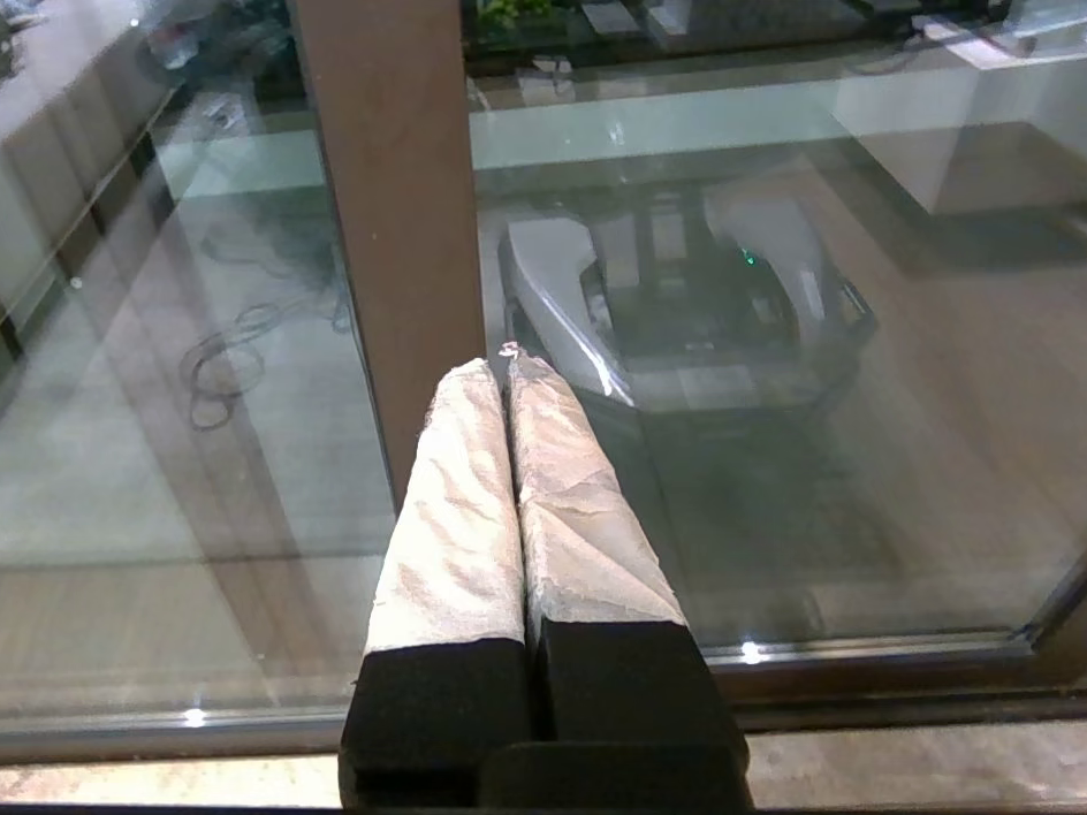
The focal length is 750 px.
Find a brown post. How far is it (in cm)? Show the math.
Location: (397, 208)
Endpoints: (342, 253), (477, 226)
Size in pixels = sqrt((477 - 342)^2 + (253 - 226)^2) = 138 px
Real size ≈ 8.7 cm
Depth = focal length * real size / size in pixels = 750 * 8.7 / 138 = 47.3 cm
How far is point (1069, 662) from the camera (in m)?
0.956
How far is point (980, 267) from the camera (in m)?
0.545
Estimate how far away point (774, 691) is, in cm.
98.8
